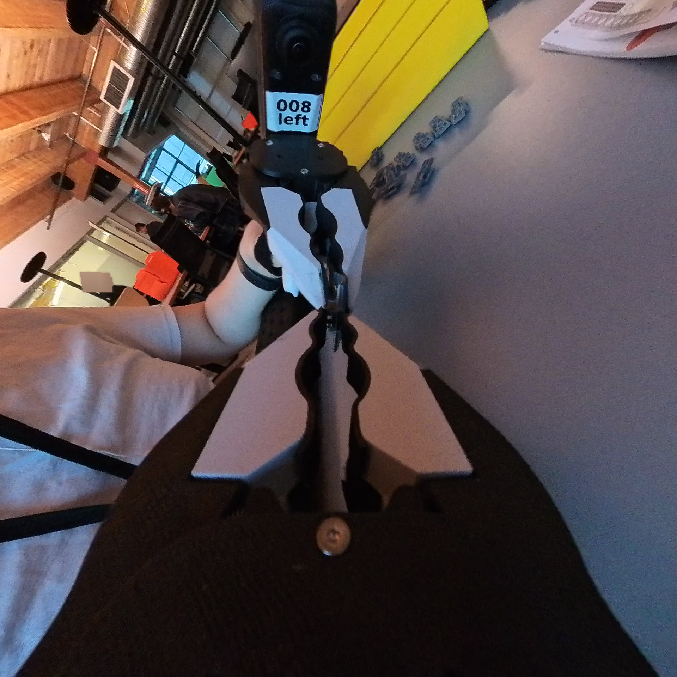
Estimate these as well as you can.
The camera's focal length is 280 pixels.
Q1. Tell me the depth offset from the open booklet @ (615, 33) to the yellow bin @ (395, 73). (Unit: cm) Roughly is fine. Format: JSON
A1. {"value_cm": 15}

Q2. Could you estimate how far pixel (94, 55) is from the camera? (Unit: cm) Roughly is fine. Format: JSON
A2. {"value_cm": 435}

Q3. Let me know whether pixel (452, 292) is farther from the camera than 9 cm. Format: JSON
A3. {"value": true}

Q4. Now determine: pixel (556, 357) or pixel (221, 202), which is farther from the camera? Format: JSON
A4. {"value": "pixel (221, 202)"}

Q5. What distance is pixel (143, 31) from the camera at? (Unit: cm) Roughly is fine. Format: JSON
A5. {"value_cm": 431}

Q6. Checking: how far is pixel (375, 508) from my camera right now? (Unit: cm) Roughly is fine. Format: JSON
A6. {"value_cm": 16}

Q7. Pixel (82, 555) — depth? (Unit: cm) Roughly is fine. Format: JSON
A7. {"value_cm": 22}

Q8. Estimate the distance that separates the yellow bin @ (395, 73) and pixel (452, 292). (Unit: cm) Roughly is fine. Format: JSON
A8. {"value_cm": 31}

